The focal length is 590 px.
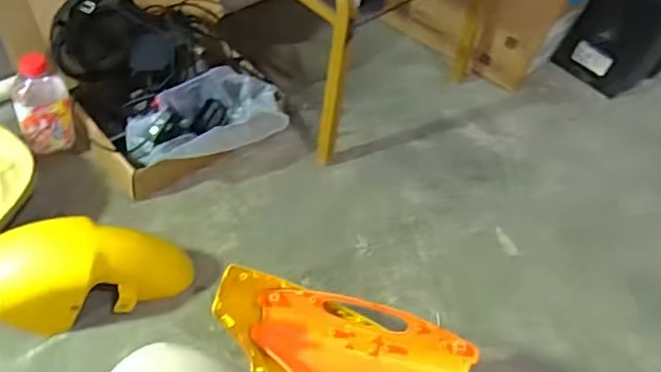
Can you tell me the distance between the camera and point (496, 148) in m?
1.27

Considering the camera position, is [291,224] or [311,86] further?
[311,86]

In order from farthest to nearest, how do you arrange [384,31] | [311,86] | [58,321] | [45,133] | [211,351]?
[384,31], [311,86], [45,133], [211,351], [58,321]

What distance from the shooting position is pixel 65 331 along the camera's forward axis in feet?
2.75

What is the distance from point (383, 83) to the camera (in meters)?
1.43

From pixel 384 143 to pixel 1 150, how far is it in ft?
2.46

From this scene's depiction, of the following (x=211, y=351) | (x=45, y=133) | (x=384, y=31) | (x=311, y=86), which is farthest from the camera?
(x=384, y=31)

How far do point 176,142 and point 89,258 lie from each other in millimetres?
300

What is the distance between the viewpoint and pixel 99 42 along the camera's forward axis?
1057mm

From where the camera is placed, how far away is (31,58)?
0.91m

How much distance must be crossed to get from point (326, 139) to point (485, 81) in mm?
515

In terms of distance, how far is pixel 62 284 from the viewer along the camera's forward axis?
2.619 feet

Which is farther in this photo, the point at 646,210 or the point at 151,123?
the point at 646,210

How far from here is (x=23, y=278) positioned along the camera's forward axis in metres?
0.79

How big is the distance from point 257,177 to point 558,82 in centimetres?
81.4

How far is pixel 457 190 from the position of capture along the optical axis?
1182mm

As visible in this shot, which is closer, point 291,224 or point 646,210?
point 291,224

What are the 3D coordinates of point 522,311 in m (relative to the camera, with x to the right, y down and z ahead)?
(0.309, 0.207, 1.050)

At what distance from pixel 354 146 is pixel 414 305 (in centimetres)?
35.9

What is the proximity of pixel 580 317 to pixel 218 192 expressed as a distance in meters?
0.65

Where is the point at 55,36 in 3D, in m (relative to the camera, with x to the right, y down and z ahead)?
(-0.508, -0.278, 1.008)

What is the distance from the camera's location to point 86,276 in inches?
31.55

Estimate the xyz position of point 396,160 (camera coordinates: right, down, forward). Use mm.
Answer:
(126, -53, 1226)
